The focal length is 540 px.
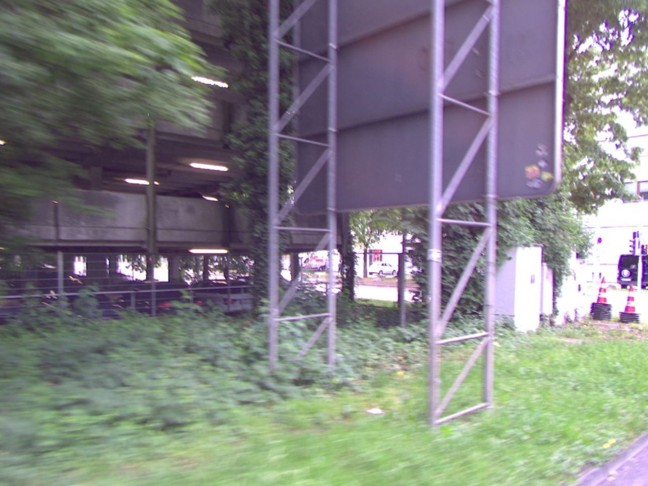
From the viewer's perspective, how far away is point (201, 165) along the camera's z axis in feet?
67.6

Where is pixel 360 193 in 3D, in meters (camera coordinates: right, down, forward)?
(0.42, -0.57, 6.64)

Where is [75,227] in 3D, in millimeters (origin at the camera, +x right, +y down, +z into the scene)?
(-6018, -378, 12478)

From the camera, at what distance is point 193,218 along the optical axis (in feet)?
48.9

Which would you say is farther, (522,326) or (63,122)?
(522,326)

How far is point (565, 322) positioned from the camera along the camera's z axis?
1323 cm

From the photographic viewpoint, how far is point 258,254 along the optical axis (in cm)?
1213

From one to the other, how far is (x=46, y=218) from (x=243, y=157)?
4905 millimetres

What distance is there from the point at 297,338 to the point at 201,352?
168 centimetres

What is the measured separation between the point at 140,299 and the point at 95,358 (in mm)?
5734

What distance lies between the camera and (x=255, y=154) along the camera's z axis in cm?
1176

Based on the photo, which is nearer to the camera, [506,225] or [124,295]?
[506,225]

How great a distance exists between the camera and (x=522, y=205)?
37.5ft

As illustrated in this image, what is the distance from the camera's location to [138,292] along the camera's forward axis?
1379 cm

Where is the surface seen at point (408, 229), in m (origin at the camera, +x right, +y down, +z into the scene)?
(1.51, -0.22, 10.37)

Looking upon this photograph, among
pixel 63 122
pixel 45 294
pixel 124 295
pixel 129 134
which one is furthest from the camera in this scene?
pixel 124 295

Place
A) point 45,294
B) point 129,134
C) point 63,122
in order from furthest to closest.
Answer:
point 45,294 > point 129,134 > point 63,122

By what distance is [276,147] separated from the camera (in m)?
6.03

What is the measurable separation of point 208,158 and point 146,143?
43.0 feet

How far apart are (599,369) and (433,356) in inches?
79.6

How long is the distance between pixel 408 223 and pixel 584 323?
5.83 m

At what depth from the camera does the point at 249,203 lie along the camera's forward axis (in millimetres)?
12299

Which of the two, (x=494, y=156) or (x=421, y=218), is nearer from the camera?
(x=494, y=156)
